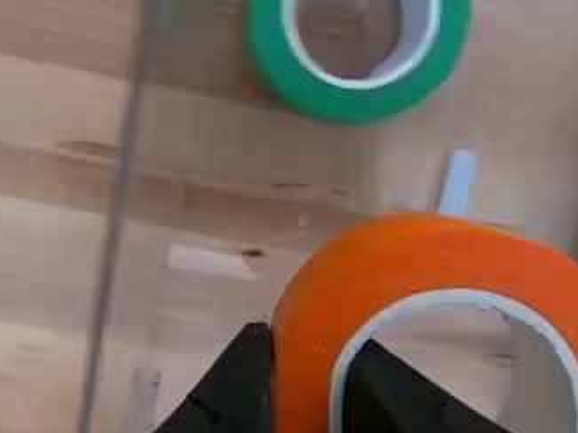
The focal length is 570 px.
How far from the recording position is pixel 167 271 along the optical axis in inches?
7.68

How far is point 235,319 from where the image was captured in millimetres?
201

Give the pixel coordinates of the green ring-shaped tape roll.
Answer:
(359, 20)

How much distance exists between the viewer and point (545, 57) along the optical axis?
0.197 meters

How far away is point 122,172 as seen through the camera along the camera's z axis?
0.611 feet

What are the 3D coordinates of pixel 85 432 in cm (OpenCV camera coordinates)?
(-7.5, 8.0, 20.2)

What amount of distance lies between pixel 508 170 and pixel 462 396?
8.8 centimetres

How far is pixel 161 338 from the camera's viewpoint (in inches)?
7.86

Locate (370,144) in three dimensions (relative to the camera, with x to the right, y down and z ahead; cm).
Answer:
(2.7, -2.4, 19.5)

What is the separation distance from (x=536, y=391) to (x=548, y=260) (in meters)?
0.031

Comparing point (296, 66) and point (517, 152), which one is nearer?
point (296, 66)

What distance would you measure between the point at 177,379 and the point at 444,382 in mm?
101

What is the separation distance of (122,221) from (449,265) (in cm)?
12.6

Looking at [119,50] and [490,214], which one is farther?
[490,214]

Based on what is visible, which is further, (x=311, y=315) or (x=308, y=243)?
(x=308, y=243)

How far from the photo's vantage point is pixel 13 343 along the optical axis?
0.630 feet

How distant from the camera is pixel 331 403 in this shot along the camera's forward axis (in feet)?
0.290

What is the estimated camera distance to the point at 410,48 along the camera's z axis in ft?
0.539
